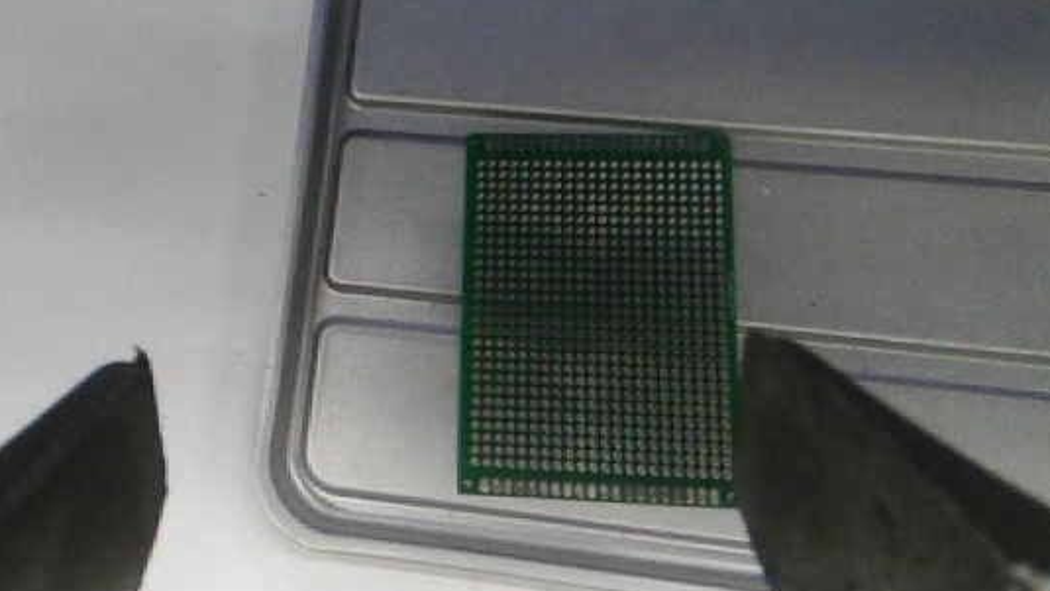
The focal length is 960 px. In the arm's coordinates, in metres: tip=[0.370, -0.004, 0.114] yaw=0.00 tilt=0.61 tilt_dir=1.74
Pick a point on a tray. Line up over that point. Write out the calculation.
Tray: at (399, 358)
Spot straight below the gripper: (507, 409)
Error right in the image ≈ -0.024 m
Error up in the image ≈ 0.012 m
Image right, in the arm's axes = (cos(yaw), sin(yaw)) = (cos(0.00), sin(0.00)) = (1.000, 0.000)
Image up, in the arm's axes = (-sin(yaw), cos(yaw)) = (0.000, 1.000)
Move = error right × image right + error up × image up = -0.024 × (1.000, 0.000) + 0.012 × (0.000, 1.000) = (-0.024, 0.012) m
Goal = tip + move = (0.370, -0.004) + (-0.024, 0.012) = (0.346, 0.008) m
Distance to move = √((-0.024)² + 0.012²) = 0.027 m
Already lined up (within 0.02 m)? 0.027 ≥ 0.02, so no
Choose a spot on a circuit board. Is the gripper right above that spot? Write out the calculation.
Circuit board: at (597, 315)
Spot straight below the gripper: (507, 409)
Error right in the image ≈ 0.021 m
Error up in the image ≈ 0.020 m
Image right, in the arm's axes = (cos(yaw), sin(yaw)) = (cos(0.00), sin(0.00)) = (1.000, 0.000)
Image up, in the arm's axes = (-sin(yaw), cos(yaw)) = (0.000, 1.000)
Move = error right × image right + error up × image up = 0.021 × (1.000, 0.000) + 0.020 × (0.000, 1.000) = (0.021, 0.020) m
Goal = tip + move = (0.370, -0.004) + (0.021, 0.020) = (0.391, 0.016) m
Distance to move = √(0.021² + 0.020²) = 0.029 m
Lined up (within 0.02 m)? 0.029 ≥ 0.02, so no
